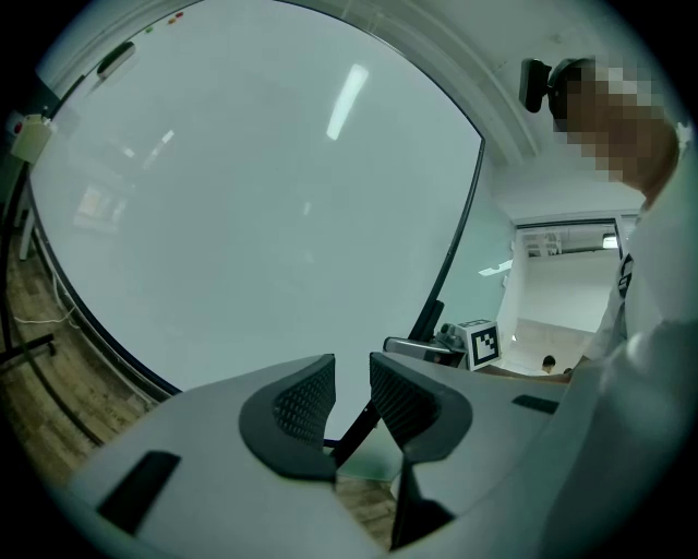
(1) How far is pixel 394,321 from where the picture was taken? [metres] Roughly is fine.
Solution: Somewhere near 0.27 metres.
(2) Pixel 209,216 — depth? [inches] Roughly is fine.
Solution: 6 inches, roughly.
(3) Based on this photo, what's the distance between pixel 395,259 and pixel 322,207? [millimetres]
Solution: It's about 139 millimetres.
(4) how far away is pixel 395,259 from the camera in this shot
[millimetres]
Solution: Estimated at 265 millimetres.
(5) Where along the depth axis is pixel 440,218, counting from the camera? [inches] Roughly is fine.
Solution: Close to 12 inches.
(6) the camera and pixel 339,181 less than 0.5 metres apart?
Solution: yes
